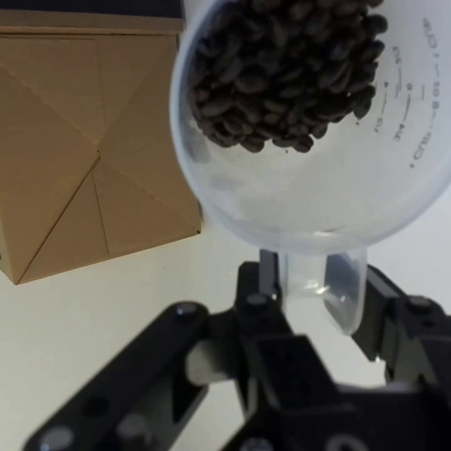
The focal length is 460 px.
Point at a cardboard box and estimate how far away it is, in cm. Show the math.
Position in the image: (87, 201)
Endpoints: (62, 36), (93, 263)
Size in the image = √((93 - 62)² + (263 - 36)²) = 229 px
Physical size ≈ 55.9 cm
Depth = focal length × physical size / size in the image = 460 × 55.9 / 229 = 112.3 cm
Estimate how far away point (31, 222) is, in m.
1.111
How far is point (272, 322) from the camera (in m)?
0.116
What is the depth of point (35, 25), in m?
0.976
